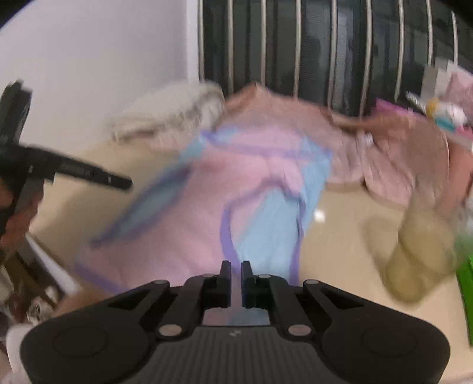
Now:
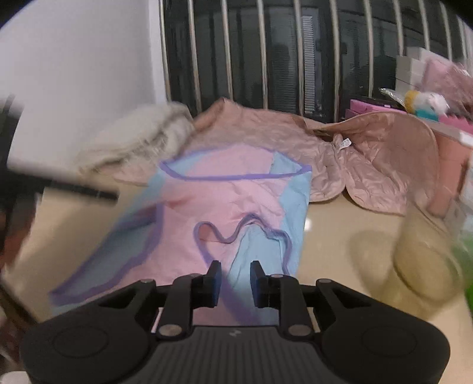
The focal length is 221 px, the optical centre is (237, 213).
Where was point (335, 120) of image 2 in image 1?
[360, 115]
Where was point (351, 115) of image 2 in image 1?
[376, 115]
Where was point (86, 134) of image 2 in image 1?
[119, 104]
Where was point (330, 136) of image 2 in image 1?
[354, 130]
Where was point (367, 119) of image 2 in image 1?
[390, 120]
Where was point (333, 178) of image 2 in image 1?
[353, 166]
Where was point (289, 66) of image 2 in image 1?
[321, 60]
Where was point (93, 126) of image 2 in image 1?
[127, 97]
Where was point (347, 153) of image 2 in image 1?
[368, 147]
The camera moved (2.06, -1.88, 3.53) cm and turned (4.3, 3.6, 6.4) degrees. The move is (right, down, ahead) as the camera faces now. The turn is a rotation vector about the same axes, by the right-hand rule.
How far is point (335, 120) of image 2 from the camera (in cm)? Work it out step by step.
Same point in image 1: (360, 115)
Lens distortion: too large to triangulate
Estimated depth: about 71.8 cm
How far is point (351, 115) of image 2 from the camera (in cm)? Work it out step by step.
Same point in image 1: (376, 115)
Lens distortion: too large to triangulate
Estimated depth: about 62.2 cm
